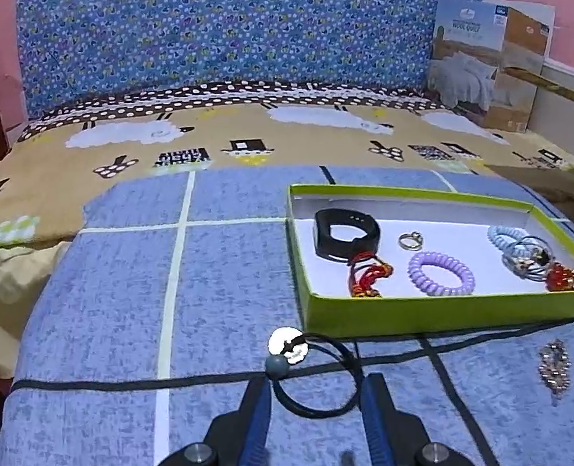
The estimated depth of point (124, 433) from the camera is 0.142 metres.
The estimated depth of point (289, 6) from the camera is 1.185 metres.
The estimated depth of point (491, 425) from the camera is 0.149 metres.
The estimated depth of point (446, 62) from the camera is 1.291 metres.
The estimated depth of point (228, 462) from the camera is 0.069 metres.
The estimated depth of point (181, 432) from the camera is 0.147 metres.
